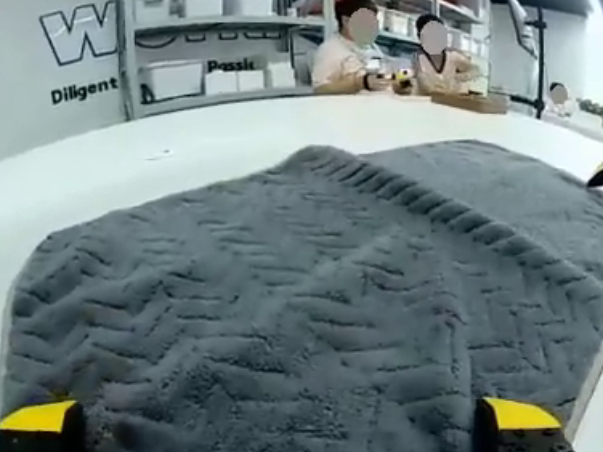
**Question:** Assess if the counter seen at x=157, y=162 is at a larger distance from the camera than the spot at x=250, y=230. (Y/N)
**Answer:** Y

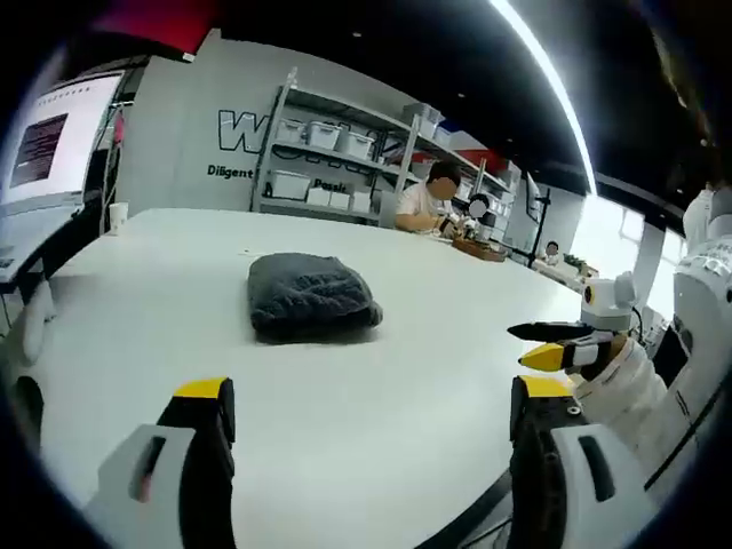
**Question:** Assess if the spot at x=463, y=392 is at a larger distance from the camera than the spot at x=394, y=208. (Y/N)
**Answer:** N

